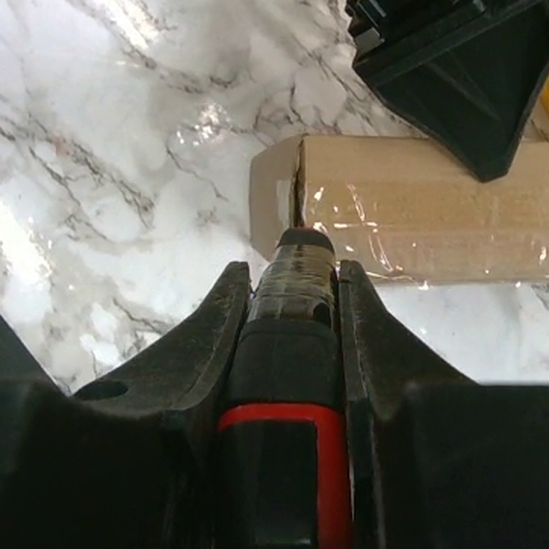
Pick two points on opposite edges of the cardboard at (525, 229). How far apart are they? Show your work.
Physical size ≈ 5.9 cm
Edge pixels: (524, 280), (529, 142)
Size in pixels = √((529 - 524)² + (280 - 142)²) = 138 px
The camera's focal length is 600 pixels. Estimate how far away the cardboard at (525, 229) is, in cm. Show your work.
Distance = focal length · physical size / size in pixels = 600 · 5.9 / 138 = 25.7 cm
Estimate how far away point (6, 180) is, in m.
0.380
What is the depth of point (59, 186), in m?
0.387
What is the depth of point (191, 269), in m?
0.403
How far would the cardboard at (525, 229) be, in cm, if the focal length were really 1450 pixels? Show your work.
Distance = focal length · physical size / size in pixels = 1450 · 5.9 / 138 = 62.0 cm
